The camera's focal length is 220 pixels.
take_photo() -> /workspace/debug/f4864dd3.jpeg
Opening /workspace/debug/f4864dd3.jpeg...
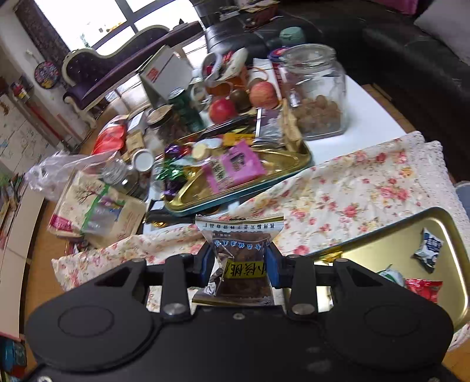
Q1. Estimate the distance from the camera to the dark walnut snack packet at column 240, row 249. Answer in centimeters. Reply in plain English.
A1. Estimated at 12.3 cm.

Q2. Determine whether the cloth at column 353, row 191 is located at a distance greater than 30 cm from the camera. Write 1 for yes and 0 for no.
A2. 1

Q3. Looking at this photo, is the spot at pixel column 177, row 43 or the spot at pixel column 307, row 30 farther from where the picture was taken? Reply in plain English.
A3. It would be the spot at pixel column 177, row 43.

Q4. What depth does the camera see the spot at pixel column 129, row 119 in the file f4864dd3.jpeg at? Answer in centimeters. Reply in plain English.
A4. About 73.3 cm.

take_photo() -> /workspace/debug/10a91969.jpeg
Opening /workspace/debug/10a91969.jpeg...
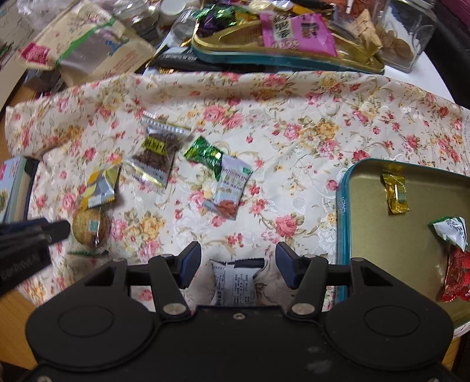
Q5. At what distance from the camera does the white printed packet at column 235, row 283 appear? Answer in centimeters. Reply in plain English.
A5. Depth: 18.2 cm.

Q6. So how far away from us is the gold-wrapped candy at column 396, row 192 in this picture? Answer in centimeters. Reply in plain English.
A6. 20.5 cm from the camera.

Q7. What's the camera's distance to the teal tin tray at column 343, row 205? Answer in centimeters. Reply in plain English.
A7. The teal tin tray at column 343, row 205 sits about 19.8 cm away.

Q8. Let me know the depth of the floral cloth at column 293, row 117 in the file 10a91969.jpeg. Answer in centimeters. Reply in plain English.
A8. Roughly 26.0 cm from the viewpoint.

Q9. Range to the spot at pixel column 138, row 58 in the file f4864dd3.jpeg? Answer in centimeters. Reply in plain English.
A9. I'd say 166.6 cm.

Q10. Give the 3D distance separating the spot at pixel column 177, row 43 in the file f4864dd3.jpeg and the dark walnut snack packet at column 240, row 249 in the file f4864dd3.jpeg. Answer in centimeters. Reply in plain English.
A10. Roughly 225.9 cm in a straight line.

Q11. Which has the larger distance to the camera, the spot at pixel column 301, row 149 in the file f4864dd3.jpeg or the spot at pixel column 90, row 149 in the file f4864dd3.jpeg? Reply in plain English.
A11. The spot at pixel column 90, row 149 in the file f4864dd3.jpeg is farther.

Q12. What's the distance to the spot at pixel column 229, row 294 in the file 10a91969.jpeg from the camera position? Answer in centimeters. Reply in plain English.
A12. About 17.9 cm from the camera.

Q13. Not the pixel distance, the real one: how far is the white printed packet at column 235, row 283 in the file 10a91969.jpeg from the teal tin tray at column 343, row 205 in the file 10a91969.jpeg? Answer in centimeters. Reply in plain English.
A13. About 12.6 cm.

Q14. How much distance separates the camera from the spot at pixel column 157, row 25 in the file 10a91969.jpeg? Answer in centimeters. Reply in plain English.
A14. 29.7 cm or so.

